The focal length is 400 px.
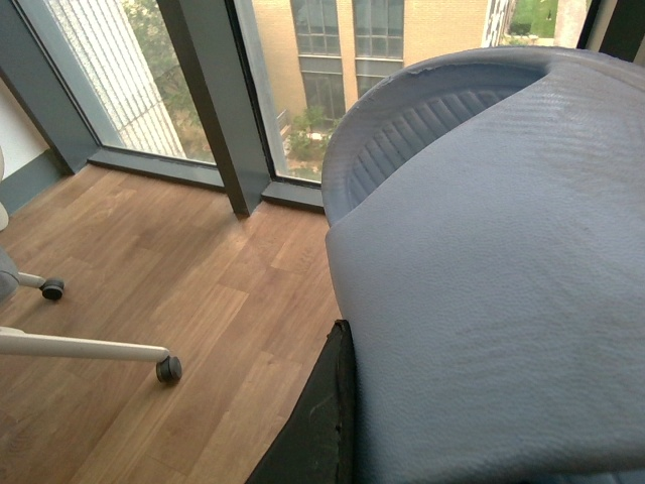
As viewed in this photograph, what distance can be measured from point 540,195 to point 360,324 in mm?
42

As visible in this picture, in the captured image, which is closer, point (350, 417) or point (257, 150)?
point (350, 417)

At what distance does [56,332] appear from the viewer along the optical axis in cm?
102.3

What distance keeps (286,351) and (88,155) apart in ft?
4.21

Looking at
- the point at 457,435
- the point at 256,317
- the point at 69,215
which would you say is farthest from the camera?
the point at 69,215

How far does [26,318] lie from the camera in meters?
1.07

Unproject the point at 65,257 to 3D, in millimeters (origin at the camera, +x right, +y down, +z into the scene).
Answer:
(-787, 32, 1222)

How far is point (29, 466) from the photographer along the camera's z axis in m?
0.79

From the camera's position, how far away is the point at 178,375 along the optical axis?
2.854 ft

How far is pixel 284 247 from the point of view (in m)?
1.11

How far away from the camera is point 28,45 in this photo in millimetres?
1342

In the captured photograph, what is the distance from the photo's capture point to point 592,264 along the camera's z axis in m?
0.06

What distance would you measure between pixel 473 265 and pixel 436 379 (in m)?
0.02

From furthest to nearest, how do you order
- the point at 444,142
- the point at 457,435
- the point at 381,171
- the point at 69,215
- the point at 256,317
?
the point at 69,215 > the point at 256,317 > the point at 381,171 > the point at 444,142 > the point at 457,435

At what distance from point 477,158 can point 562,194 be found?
0.02m

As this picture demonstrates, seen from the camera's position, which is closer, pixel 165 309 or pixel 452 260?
pixel 452 260

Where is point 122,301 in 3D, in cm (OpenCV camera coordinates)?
(-53.0, 14.5, 106.2)

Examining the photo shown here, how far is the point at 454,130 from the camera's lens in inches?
3.86

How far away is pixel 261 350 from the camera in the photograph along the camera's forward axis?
2.946 feet

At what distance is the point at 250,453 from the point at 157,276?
1.878 ft

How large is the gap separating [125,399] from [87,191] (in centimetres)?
92.6

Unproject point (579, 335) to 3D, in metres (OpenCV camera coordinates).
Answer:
(0.039, 0.013, 0.061)
